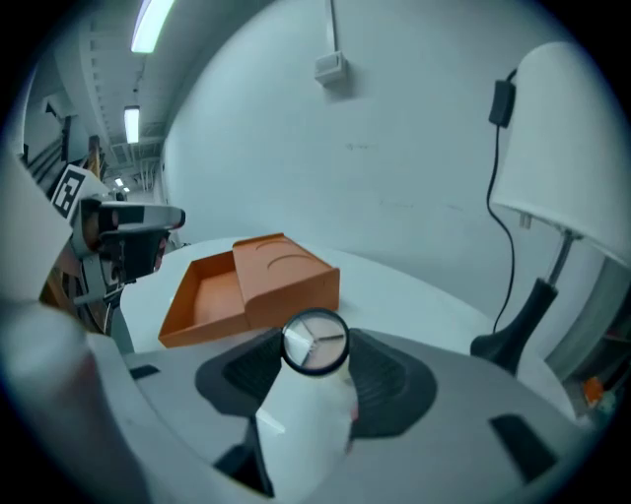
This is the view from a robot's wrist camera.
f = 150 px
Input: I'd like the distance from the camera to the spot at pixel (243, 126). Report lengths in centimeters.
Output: about 53.5 centimeters
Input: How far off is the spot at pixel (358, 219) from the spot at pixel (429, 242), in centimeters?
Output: about 20.7 centimeters
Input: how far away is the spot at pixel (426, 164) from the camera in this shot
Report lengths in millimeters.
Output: about 281 millimeters
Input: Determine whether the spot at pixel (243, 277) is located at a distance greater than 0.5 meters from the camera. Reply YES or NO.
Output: NO
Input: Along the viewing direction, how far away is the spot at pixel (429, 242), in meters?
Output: about 0.337 meters
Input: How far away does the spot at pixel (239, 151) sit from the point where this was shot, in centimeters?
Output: about 60.2 centimeters
